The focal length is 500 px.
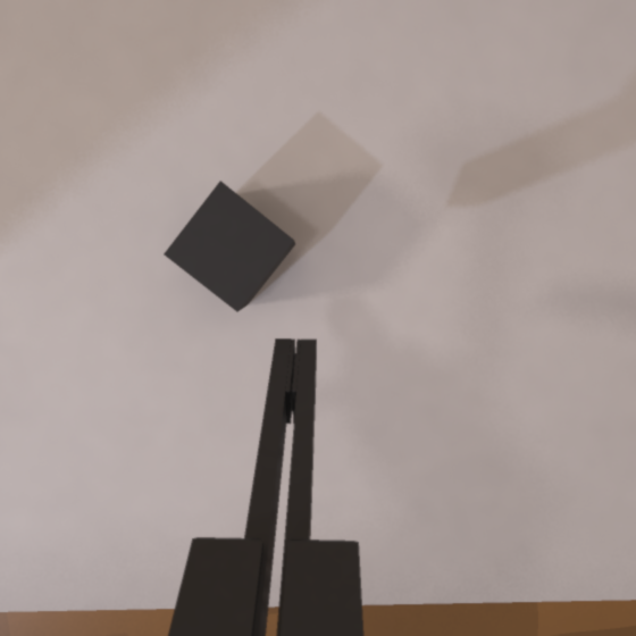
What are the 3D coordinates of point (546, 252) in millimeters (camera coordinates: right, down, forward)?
(118, -34, 256)

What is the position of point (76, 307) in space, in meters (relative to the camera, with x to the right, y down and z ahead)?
(-0.122, -0.005, 0.252)

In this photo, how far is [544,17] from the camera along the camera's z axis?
0.245m

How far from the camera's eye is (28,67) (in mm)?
240

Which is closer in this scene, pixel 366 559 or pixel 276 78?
pixel 276 78

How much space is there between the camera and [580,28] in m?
0.246

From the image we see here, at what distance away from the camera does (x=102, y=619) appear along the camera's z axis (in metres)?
0.269

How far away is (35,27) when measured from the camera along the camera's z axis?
23.9 centimetres

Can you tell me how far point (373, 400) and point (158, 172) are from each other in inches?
6.24

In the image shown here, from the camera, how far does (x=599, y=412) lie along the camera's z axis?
0.871 feet

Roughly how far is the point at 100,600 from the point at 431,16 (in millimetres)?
346

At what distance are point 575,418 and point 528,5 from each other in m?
0.210

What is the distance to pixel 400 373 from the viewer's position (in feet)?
0.854

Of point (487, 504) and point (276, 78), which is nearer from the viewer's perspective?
point (276, 78)

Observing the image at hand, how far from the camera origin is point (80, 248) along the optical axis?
0.818ft

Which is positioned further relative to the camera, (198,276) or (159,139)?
(159,139)

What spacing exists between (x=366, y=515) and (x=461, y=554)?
0.057 metres
